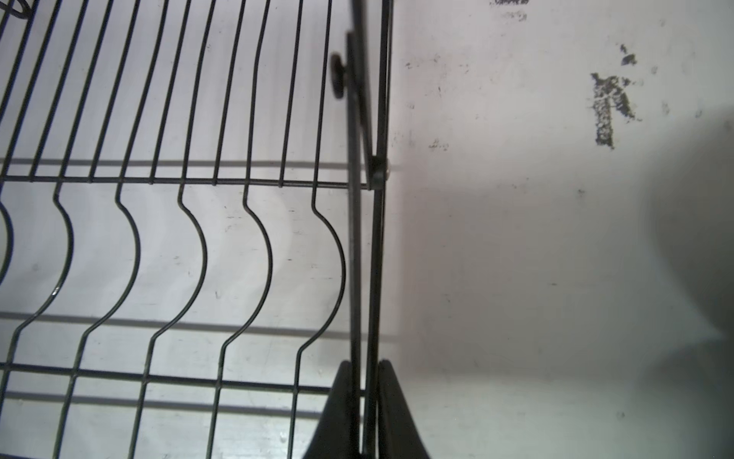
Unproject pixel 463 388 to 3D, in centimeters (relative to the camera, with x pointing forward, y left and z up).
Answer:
(13.3, -5.0, -7.9)

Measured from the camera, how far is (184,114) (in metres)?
0.158

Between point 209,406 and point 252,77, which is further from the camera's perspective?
point 252,77

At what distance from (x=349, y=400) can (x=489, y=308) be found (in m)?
0.098

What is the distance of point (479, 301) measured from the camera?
0.140 m

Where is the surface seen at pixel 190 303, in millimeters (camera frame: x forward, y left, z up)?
(142, 97, -40)

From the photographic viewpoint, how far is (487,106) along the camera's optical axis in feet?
0.529

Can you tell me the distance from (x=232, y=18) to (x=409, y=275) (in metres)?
0.194

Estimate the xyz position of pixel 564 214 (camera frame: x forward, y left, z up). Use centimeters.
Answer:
(14.6, -11.3, 0.6)

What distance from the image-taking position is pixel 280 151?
0.506 feet

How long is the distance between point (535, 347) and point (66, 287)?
0.860 ft

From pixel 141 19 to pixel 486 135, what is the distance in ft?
0.788

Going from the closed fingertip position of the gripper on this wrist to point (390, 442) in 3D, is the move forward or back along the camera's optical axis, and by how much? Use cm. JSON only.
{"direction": "back", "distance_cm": 3.5}

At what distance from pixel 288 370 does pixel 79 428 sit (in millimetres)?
115

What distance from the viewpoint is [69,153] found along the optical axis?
157 mm

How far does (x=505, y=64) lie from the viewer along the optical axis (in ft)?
0.544

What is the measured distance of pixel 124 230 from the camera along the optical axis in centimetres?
15.0

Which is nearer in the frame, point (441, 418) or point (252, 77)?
point (441, 418)

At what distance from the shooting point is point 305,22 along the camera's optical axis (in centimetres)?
17.1

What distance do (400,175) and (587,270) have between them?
113 millimetres

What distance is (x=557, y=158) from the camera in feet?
0.500

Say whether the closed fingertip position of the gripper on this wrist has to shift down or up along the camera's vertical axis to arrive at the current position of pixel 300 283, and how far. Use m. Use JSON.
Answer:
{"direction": "up", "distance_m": 0.021}

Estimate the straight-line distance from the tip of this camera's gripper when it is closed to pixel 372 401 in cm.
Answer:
1.0

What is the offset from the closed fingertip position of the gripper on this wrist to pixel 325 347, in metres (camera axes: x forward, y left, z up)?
(0.044, 0.021, -0.011)
